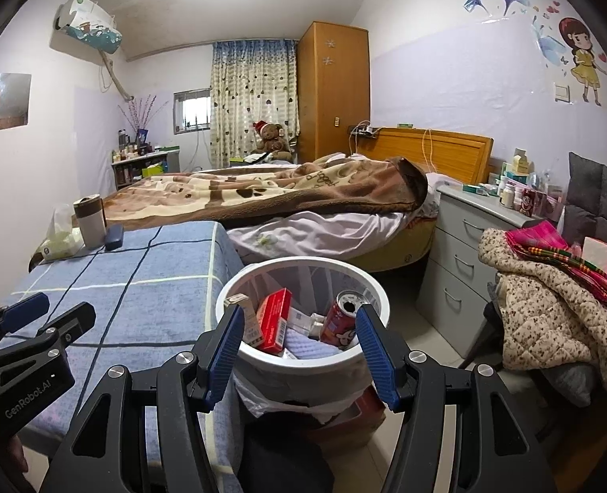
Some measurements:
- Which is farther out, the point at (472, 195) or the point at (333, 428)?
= point at (472, 195)
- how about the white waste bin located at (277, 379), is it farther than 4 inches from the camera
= yes
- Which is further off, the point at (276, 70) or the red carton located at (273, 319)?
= point at (276, 70)
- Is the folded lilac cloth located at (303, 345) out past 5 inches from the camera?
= yes
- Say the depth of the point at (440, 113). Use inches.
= 47.5
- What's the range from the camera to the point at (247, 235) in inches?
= 28.5
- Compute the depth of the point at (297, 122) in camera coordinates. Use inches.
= 100.4
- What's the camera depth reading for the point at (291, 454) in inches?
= 8.4
